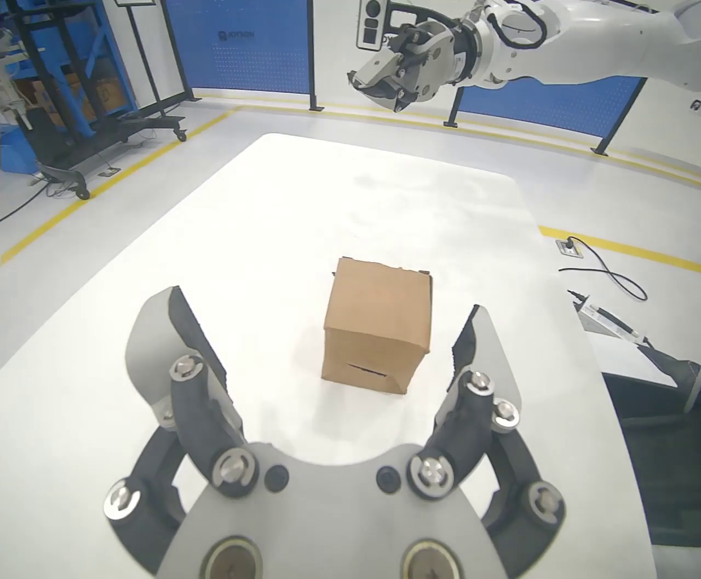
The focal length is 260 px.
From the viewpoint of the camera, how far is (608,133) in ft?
7.09

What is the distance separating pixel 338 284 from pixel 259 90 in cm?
343.1

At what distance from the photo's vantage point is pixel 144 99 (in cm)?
241.3

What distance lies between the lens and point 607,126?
213.3 cm

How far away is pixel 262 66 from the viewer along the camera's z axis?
254.1 centimetres

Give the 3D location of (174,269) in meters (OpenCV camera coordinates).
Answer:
(-0.200, -0.031, 0.322)

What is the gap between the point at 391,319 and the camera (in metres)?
0.19

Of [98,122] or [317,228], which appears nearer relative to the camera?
[317,228]

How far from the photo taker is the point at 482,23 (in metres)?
0.27

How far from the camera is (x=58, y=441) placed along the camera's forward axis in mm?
186

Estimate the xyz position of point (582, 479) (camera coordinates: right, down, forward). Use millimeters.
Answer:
(206, 154, 198)

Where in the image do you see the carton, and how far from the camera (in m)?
(378, 327), 0.185 m

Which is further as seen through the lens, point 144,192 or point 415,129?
point 415,129

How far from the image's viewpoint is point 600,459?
208mm

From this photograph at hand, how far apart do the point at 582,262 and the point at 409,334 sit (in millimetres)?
1645

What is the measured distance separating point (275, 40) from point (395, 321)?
10.784 ft

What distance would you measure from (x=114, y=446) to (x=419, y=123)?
123.37 inches

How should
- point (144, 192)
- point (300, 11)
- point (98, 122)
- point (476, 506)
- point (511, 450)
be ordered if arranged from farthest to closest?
point (300, 11) > point (98, 122) > point (144, 192) > point (476, 506) > point (511, 450)
